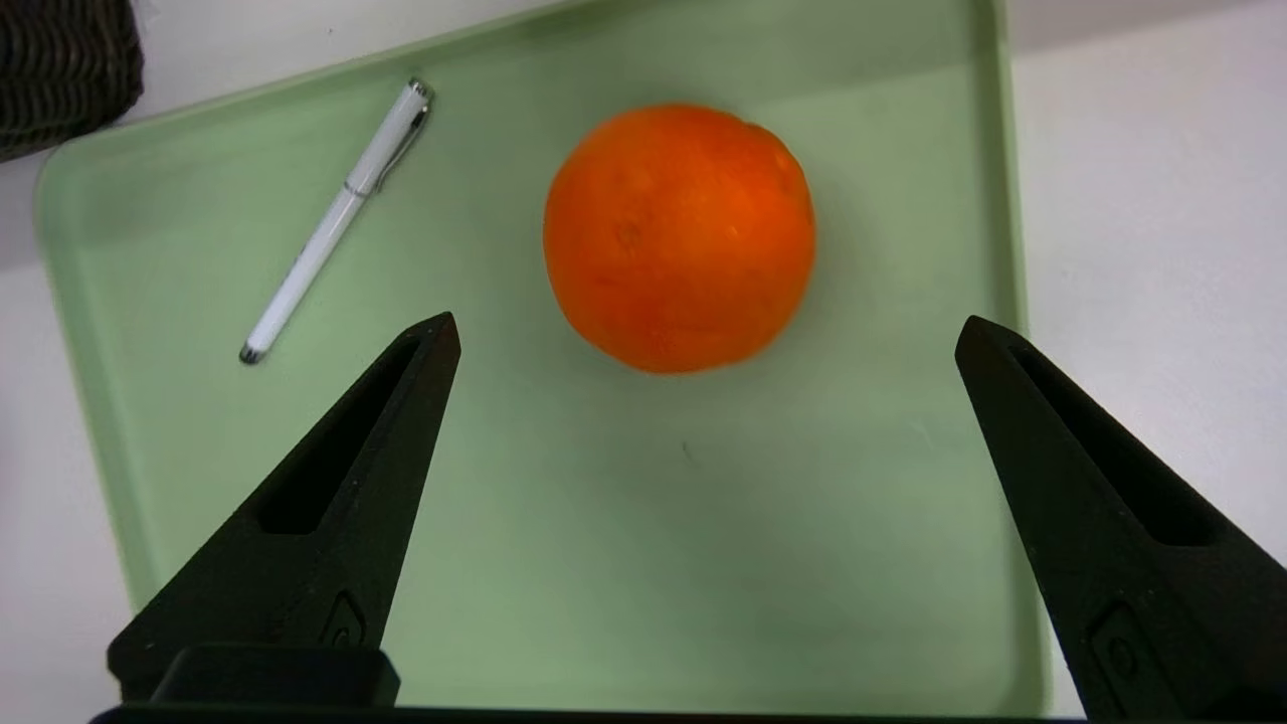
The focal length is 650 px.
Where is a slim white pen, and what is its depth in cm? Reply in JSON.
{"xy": [404, 122], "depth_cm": 23.4}
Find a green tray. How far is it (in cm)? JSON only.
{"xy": [717, 539], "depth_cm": 23.6}
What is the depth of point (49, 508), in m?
0.33
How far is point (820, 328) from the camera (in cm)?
21.6
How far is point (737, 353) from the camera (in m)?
0.17
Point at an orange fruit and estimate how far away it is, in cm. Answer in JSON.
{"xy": [677, 204], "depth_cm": 14.9}
